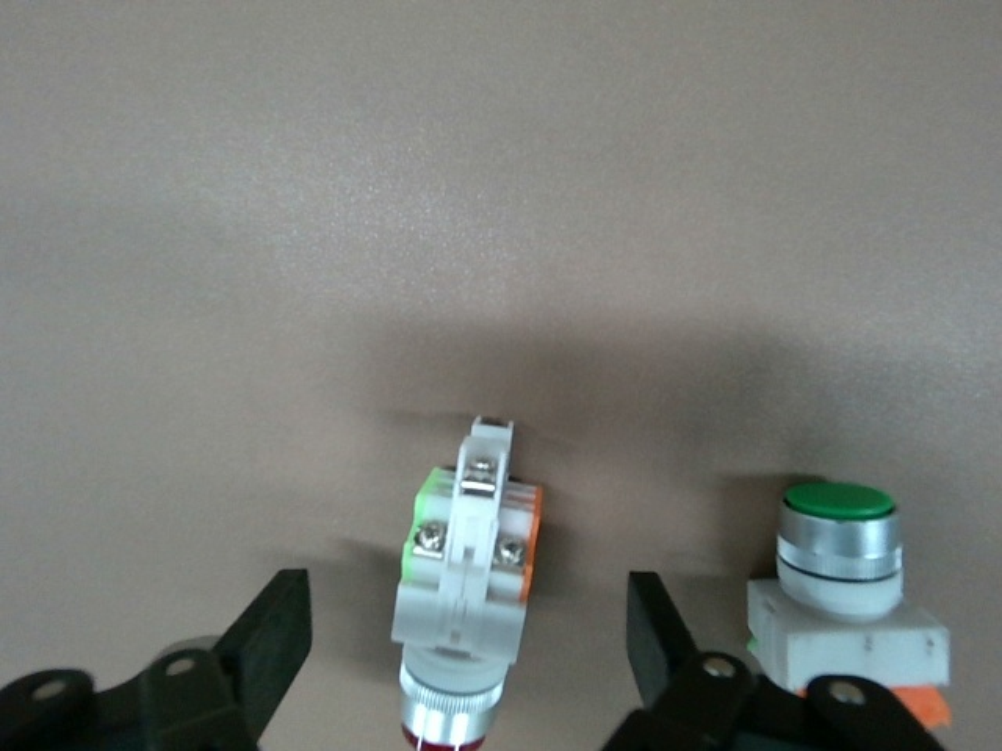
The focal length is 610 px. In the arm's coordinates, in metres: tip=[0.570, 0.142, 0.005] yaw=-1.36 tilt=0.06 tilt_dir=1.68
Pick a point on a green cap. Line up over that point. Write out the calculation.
Green cap: pixel (843, 501)
Where the gripper would land: (467, 611)
Gap right in the image ≈ 0.097 m
Gap up in the image ≈ 0.031 m
Image right, in the arm's axes = (cos(yaw), sin(yaw)) = (cos(-1.36), sin(-1.36)) = (0.209, -0.978)
Image up, in the arm's axes = (-sin(yaw), cos(yaw)) = (0.978, 0.209)
Move = gap right × image right + gap up × image up = 0.097 × (0.209, -0.978) + 0.031 × (0.978, 0.209) = (0.051, -0.088) m
New position = tip + move = (0.570, 0.142) + (0.051, -0.088) = (0.621, 0.054) m
Distance to move = √(0.051² + (-0.088)²) = 0.102 m
Lined up before moving (within 0.02 m)? 0.102 ≥ 0.02, so no
